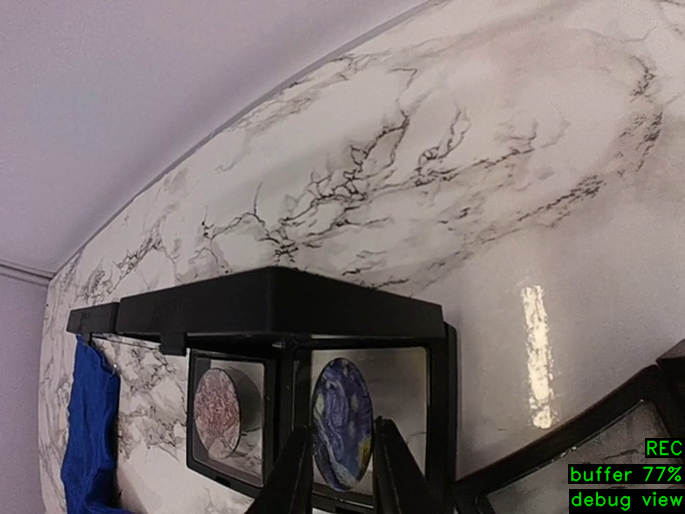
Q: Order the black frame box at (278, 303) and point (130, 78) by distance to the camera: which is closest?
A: It's the black frame box at (278, 303).
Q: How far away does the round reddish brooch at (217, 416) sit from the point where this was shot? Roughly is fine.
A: That's 15 centimeters.
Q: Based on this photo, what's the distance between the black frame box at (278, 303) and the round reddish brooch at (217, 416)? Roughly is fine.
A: Looks like 13 centimeters.
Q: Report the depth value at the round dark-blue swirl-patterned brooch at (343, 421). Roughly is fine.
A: About 10 centimeters.
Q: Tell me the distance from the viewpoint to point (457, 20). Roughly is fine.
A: It's 15 centimeters away.
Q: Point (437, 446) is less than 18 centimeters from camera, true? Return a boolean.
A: True
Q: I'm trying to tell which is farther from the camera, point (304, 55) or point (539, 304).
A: Probably point (304, 55).
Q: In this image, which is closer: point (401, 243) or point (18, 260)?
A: Looks like point (401, 243).
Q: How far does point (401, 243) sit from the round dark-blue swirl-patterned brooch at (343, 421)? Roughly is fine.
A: Just about 7 centimeters.
